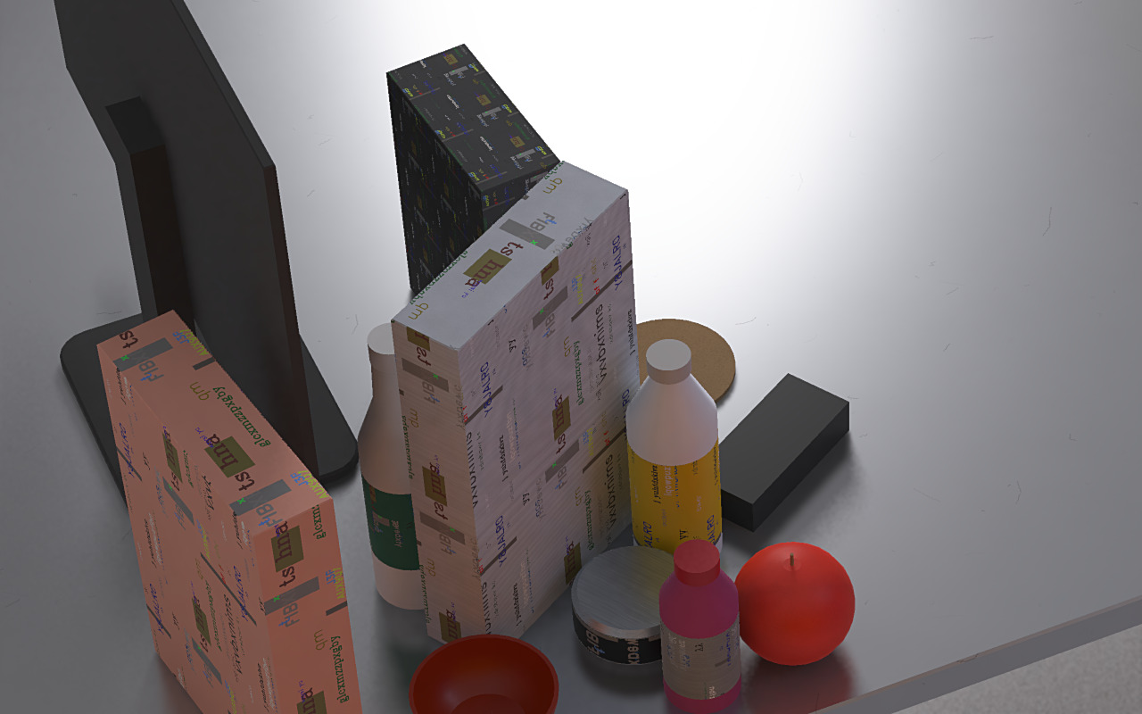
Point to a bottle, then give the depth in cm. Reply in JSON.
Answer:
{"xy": [699, 631], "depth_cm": 257.8}

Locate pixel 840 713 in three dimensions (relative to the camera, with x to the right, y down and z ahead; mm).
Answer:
(181, 239, 2642)

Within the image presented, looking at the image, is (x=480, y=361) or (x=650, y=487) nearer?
(x=480, y=361)

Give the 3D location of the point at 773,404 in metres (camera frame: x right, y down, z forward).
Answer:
(0.144, 0.034, 2.801)

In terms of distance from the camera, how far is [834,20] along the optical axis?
123.90 inches

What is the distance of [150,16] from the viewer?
2562mm

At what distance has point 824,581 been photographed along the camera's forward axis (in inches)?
103.14

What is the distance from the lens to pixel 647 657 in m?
2.661

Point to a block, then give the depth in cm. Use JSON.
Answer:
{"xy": [777, 448], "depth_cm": 276.9}

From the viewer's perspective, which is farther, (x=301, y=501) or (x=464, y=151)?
(x=464, y=151)

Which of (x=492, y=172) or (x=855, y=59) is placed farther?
(x=855, y=59)

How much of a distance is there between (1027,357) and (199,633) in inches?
26.20

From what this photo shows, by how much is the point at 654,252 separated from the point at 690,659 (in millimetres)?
459

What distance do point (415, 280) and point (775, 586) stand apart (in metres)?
0.454

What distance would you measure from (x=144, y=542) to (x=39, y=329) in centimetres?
38.3

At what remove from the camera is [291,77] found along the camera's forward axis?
3.133 m

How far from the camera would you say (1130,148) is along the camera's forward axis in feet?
9.904

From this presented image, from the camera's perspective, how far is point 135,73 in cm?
268.9

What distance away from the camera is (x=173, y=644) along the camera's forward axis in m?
2.651
